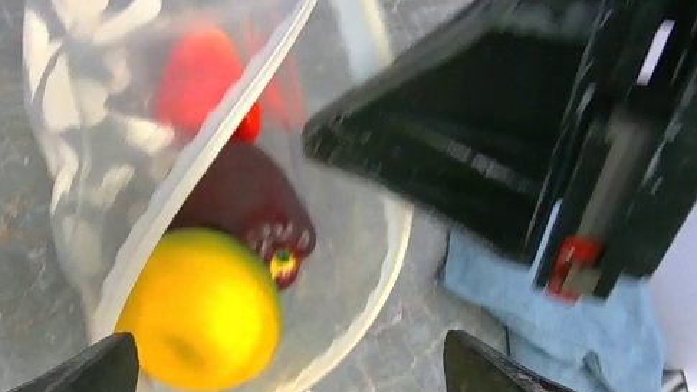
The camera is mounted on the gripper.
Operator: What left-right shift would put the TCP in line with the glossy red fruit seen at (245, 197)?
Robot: About 2.1cm to the left.
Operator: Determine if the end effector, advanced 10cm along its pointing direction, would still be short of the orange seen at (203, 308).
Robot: no
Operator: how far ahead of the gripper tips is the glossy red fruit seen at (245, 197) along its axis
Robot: Something like 12.0cm.
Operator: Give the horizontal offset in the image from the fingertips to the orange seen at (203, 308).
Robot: For the orange seen at (203, 308): 3.5cm to the left.
